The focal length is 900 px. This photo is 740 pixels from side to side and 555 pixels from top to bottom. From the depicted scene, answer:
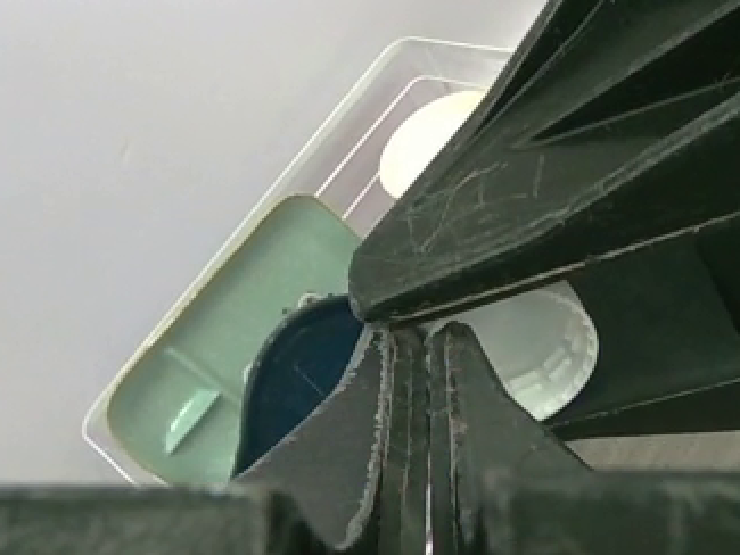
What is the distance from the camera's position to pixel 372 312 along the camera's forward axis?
13.7 centimetres

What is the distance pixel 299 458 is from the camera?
0.298 feet

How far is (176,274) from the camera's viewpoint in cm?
71.2

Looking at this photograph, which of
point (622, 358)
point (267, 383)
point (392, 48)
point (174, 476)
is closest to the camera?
point (622, 358)

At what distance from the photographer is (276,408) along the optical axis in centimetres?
54.3

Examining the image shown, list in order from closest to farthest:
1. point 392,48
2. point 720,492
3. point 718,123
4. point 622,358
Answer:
point 720,492 → point 718,123 → point 622,358 → point 392,48

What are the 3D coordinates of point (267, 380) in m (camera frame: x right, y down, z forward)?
(-0.059, 0.060, 0.534)

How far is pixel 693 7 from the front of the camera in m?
0.15

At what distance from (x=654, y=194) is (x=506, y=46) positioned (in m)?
0.76

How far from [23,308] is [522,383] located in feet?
1.84

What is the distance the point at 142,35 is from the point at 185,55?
1.39 inches

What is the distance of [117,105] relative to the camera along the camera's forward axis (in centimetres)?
64.8

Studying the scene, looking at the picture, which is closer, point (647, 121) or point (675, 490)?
point (675, 490)

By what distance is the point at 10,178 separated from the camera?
62.1 cm

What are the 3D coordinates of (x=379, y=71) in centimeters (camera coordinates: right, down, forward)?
(0.8, -17.4, 74.9)

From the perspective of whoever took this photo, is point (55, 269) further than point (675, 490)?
Yes

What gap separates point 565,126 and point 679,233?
0.083ft

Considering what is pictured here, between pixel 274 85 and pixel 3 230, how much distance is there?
228 millimetres

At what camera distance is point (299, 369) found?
21.65 inches

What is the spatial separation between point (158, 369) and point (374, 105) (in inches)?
11.28

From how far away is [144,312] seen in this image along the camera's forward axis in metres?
0.71

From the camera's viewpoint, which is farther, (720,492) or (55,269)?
(55,269)

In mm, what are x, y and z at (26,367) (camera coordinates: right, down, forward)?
(-245, 64, 664)
